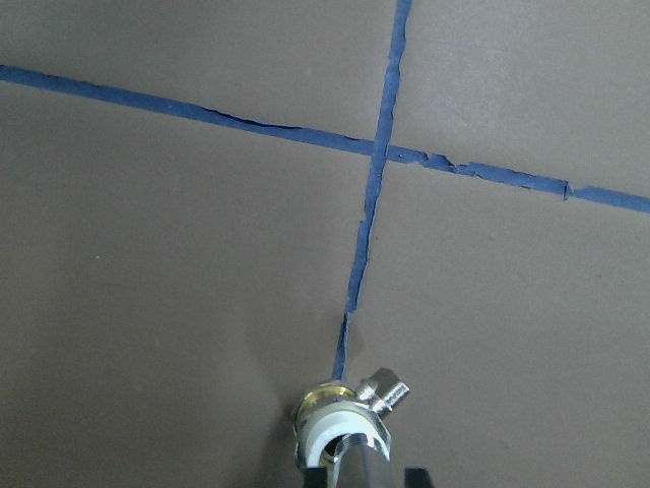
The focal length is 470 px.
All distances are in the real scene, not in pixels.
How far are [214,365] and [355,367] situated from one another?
0.085 m

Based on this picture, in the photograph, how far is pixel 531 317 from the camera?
0.298m

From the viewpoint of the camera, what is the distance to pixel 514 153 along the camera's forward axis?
0.310 metres

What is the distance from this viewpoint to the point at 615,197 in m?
0.311

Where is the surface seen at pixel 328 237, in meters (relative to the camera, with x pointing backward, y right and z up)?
(-0.295, 0.001, 0.003)

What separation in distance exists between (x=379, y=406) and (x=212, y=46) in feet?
0.792

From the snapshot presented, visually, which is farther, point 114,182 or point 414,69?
point 414,69

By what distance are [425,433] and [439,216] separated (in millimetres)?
134

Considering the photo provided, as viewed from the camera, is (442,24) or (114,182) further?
(442,24)

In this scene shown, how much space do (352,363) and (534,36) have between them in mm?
252

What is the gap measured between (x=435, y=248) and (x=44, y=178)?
9.67 inches

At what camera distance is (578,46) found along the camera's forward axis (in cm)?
32.3

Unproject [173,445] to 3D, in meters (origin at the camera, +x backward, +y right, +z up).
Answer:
(-0.274, -0.089, -0.119)

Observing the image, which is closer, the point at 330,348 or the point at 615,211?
the point at 330,348

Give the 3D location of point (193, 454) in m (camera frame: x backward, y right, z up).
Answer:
(-0.274, -0.077, -0.124)

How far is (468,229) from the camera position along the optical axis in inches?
11.87

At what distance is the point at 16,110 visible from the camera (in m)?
0.290

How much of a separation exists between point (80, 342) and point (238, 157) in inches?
5.71

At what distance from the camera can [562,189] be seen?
309mm

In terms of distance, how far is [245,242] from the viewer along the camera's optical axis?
0.953 ft

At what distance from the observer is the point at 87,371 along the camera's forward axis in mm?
275
